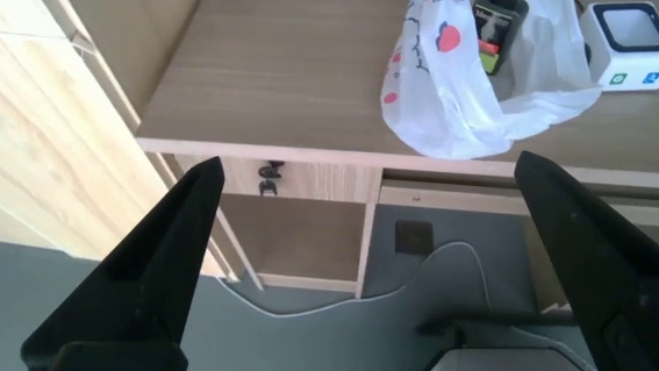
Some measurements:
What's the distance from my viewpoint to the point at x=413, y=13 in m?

0.470

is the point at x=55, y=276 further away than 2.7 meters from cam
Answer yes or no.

No.

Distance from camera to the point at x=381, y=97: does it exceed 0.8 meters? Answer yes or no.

No.

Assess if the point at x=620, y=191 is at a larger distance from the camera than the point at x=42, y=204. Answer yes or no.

No.

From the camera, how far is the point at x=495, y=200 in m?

0.573

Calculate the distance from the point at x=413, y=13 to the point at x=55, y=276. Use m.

1.242

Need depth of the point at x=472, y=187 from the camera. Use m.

0.567

